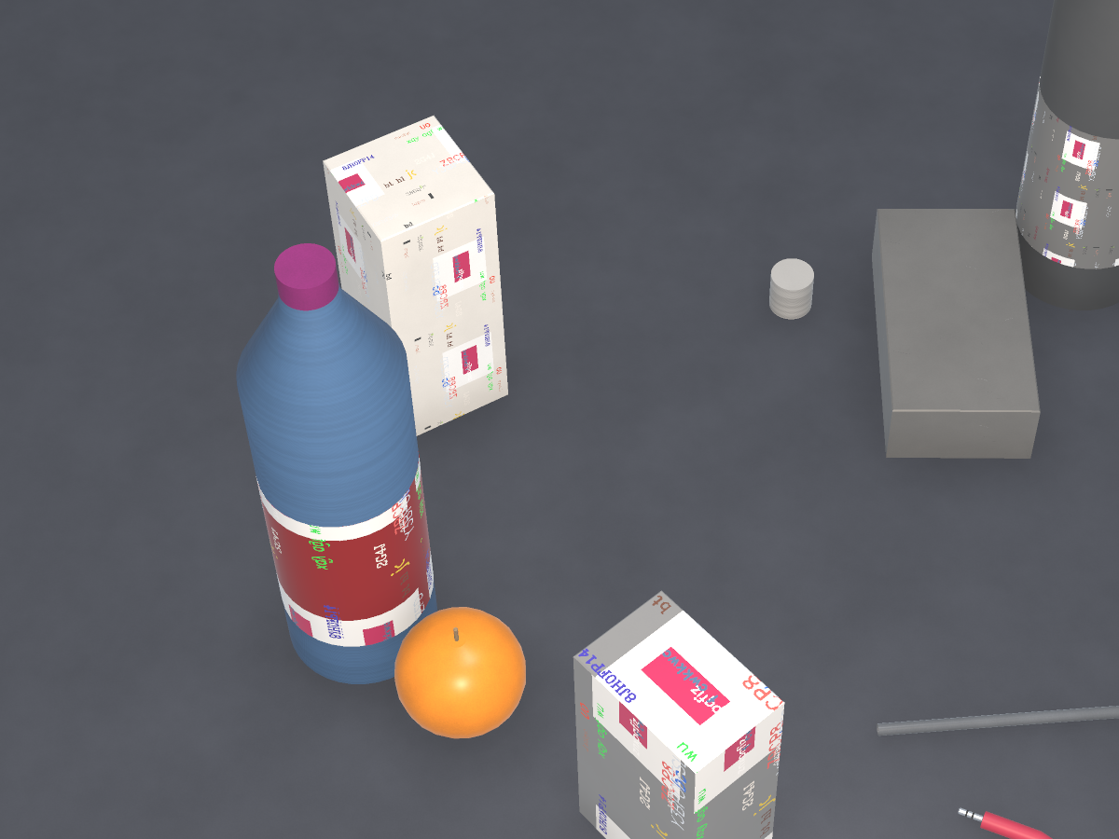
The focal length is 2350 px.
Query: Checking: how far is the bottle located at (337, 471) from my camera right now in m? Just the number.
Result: 1.20
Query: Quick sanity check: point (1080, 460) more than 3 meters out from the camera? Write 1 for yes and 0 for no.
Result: 0
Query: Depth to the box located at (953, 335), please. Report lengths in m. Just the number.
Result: 1.45
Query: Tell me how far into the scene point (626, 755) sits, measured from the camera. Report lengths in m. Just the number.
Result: 1.20
